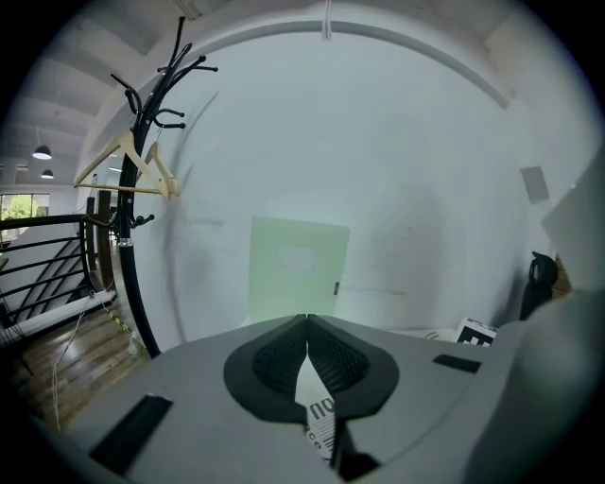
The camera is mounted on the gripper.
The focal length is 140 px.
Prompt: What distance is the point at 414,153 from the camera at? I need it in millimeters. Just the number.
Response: 353

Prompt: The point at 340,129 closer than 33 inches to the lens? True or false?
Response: true

